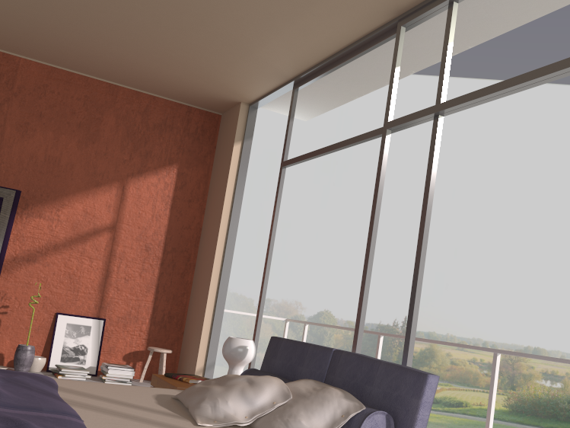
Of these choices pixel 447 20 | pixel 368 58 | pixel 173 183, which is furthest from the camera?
pixel 173 183

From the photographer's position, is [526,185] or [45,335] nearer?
[45,335]

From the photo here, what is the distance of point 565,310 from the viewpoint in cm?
2136

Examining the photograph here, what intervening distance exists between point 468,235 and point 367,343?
5023mm

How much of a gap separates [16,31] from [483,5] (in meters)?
3.99

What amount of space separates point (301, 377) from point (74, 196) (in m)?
3.81

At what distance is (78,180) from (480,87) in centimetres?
1938

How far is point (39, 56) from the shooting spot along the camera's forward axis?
6552 mm

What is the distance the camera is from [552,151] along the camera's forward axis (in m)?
22.4

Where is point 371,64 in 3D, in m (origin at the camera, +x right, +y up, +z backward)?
(0.69, 1.19, -5.37)

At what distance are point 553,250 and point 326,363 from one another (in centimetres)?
2019

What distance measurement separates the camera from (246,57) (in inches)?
224

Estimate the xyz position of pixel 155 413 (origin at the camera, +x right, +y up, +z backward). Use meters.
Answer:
(-0.59, -0.91, -3.09)

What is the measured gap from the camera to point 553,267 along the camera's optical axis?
2170 centimetres

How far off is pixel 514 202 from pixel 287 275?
27.0 ft

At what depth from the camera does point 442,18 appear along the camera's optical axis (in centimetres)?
442

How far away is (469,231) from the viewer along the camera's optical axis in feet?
74.2

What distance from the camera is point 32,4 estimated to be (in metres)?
5.36

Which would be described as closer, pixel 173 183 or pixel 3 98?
pixel 3 98

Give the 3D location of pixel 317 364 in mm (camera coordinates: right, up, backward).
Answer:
(178, -818, -3643)

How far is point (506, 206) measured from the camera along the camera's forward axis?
22469 millimetres

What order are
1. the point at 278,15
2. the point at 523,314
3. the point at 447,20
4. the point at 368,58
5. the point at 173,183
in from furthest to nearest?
the point at 523,314
the point at 173,183
the point at 368,58
the point at 278,15
the point at 447,20

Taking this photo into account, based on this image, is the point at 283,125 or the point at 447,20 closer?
the point at 447,20
